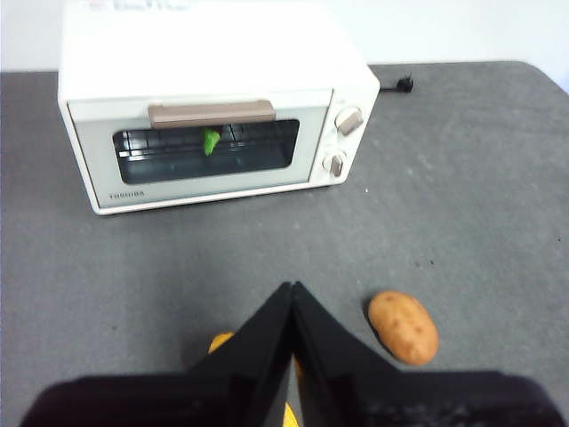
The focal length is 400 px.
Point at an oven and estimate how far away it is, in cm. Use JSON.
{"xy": [214, 53], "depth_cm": 48.0}
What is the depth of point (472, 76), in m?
0.980
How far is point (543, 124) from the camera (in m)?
0.896
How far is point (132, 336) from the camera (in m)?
0.462
